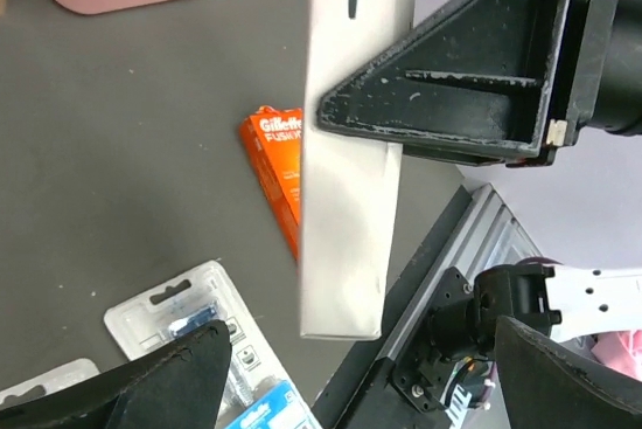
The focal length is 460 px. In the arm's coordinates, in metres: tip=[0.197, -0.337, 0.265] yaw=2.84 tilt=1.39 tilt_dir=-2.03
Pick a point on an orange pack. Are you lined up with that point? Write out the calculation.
Orange pack: pixel (270, 132)
Spot straight below the gripper: (148, 417)
Offset right in the picture ≈ 0.052 m
Offset up in the picture ≈ 0.271 m
Picture right, in the arm's axes = (cos(yaw), sin(yaw)) = (cos(2.84), sin(2.84)) = (-0.955, 0.297)
Picture up, in the arm's axes = (-sin(yaw), cos(yaw)) = (-0.297, -0.955)
Move = offset right × picture right + offset up × picture up = 0.052 × (-0.955, 0.297) + 0.271 × (-0.297, -0.955) = (-0.130, -0.243) m
Goal = tip + move = (0.197, -0.337) + (-0.130, -0.243) = (0.067, -0.580) m
Length of the move = √((-0.130)² + (-0.243)²) = 0.276 m
Lined up (within 0.02 m)? 0.276 ≥ 0.02, so no
